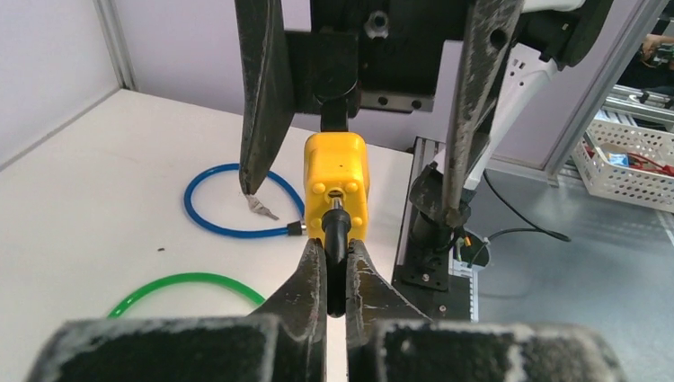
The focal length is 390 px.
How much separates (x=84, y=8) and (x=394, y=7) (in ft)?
2.89

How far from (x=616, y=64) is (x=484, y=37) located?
0.71 metres

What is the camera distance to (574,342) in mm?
33

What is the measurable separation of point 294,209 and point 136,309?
285mm

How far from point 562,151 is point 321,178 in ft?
2.65

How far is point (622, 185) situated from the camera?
75.4cm

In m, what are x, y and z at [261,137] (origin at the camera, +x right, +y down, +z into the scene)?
(-0.035, -0.025, 0.182)

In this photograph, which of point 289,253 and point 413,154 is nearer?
point 289,253

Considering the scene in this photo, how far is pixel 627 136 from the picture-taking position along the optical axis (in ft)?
2.91

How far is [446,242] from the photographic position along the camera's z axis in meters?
0.60

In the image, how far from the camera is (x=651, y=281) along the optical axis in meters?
0.63

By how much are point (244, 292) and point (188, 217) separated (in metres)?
0.18

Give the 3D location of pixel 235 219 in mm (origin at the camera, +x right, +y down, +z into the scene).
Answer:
(-171, 49, 651)

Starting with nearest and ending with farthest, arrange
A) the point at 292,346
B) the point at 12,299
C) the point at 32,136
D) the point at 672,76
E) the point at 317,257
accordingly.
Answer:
the point at 292,346 < the point at 317,257 < the point at 12,299 < the point at 32,136 < the point at 672,76

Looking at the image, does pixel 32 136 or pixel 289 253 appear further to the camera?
pixel 32 136

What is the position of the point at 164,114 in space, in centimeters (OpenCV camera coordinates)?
(-38.1, -16.9, 86.3)

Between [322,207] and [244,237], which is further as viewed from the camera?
[244,237]

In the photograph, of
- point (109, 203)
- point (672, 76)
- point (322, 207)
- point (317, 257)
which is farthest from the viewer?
point (672, 76)

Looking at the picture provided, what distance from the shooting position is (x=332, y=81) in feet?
0.70

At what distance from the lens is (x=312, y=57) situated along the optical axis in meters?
0.21

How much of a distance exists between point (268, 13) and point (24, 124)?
0.81 meters

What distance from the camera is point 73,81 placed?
82.4cm

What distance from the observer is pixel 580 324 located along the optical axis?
0.56m
